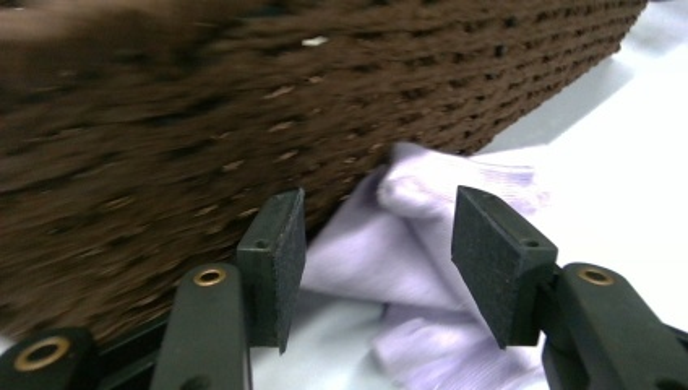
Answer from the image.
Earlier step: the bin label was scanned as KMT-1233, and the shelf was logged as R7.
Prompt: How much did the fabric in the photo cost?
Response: The photo can't tell us its price.

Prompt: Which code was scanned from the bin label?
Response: KMT-1233

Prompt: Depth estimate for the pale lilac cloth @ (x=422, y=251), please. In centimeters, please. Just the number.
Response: 14.0

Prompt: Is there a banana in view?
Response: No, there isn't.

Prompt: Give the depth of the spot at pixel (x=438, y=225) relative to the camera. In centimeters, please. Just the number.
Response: 12.8

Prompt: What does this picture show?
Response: A dark two-fingered gripper is over a crumpled pale lilac cloth that lies on a white surface beside a brown woven object.

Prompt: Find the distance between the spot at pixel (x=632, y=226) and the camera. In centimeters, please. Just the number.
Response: 19.1

